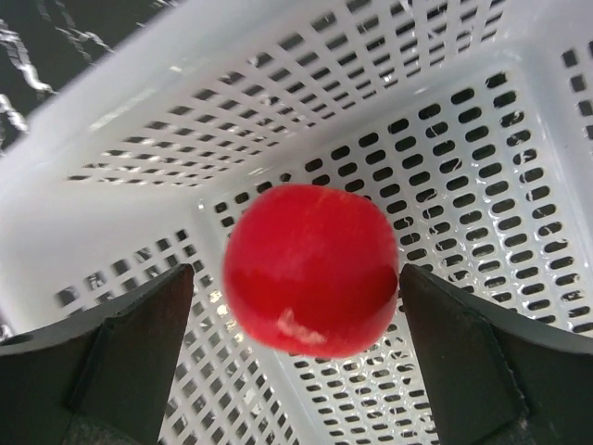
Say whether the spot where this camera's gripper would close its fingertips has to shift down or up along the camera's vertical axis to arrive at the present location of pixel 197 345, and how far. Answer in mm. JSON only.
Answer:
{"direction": "down", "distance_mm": 45}

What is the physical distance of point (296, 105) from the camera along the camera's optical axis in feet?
0.49

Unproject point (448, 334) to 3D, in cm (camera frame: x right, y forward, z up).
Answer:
(4.2, 10.3, -3.1)

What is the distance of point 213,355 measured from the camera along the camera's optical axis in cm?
20.2

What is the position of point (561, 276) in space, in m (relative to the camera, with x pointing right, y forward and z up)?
(0.132, 0.182, -0.025)

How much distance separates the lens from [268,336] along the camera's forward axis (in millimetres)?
142

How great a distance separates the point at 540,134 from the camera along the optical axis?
0.17m

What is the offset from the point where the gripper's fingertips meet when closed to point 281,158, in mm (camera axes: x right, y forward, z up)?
(-9, 54, 58)

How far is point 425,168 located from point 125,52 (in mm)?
143

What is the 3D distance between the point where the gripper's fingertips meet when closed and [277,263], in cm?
1.4

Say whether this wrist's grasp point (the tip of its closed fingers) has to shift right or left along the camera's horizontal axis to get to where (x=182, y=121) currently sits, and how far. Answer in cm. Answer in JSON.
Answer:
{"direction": "left", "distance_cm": 3.9}

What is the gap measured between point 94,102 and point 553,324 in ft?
0.76

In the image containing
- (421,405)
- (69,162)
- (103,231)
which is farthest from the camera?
(421,405)

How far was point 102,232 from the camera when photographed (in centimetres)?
16.6

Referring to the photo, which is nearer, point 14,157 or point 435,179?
point 14,157

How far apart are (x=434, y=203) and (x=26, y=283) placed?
0.19 meters

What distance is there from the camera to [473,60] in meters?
0.17

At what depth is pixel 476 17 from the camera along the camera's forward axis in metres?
0.13

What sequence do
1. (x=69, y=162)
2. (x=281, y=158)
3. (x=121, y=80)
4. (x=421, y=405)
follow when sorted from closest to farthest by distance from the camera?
(x=121, y=80) < (x=69, y=162) < (x=281, y=158) < (x=421, y=405)

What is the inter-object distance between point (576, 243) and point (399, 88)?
0.12 meters

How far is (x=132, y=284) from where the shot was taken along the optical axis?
178mm

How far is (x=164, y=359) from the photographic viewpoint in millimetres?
118

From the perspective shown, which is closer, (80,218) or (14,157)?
(14,157)

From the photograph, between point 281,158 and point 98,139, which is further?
point 281,158

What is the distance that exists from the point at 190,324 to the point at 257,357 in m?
0.05

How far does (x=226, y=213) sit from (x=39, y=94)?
14.8 centimetres

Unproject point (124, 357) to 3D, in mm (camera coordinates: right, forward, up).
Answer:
(-45, 92, -33)
